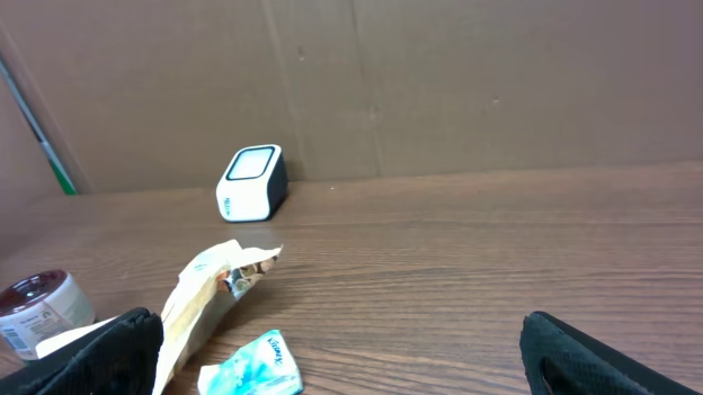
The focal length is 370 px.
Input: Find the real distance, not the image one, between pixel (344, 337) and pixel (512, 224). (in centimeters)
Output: approximately 25.2cm
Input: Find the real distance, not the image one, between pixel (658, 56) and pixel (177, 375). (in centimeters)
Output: approximately 66.8cm
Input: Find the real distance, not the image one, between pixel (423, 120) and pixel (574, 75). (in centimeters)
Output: approximately 21.6cm
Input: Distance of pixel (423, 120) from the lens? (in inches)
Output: approximately 23.3in
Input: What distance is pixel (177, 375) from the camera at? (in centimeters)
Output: approximately 33.1cm
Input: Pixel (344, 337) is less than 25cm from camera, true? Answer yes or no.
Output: no
